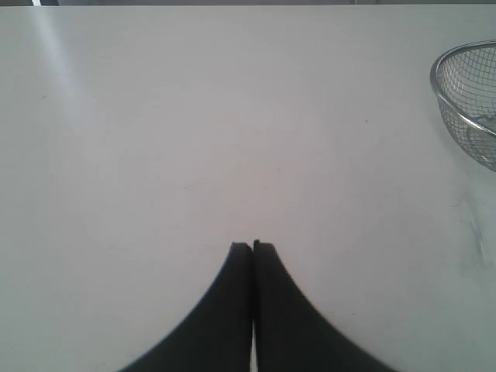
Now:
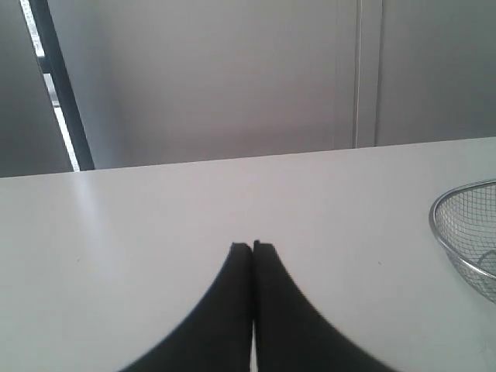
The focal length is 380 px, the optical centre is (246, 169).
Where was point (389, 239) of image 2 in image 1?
[380, 99]
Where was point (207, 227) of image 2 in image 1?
[186, 76]
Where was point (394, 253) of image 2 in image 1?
[384, 112]
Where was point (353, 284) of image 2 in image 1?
[337, 138]
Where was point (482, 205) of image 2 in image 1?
[486, 67]
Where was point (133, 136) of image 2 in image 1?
out of view
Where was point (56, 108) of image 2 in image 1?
out of view
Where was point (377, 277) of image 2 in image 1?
[362, 133]
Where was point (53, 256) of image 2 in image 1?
[14, 93]
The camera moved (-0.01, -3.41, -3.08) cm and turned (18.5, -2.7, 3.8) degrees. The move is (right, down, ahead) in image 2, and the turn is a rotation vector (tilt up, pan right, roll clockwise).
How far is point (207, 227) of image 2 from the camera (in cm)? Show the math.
Same point in image 1: (186, 76)
Lens distortion: small
With the camera's turn undone = (186, 76) rotated by (-18.5, 2.7, -3.8) degrees = (204, 204)
Parallax in y = 204 - 227 = -23 px
Pixels from centre = 204 - 169 = 35 px
Depth = (focal length · move down - pixels from centre · move ahead) / parallax = (380 · (-3.41) - 35 · (-3.08)) / (-23) = (-1295.8 - (-107.8)) / (-23) = -1188 / (-23) = 51.7 cm
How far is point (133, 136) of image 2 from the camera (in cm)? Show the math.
Same point in image 1: out of view, so can't triangulate
Depth ≈ 102.2 cm
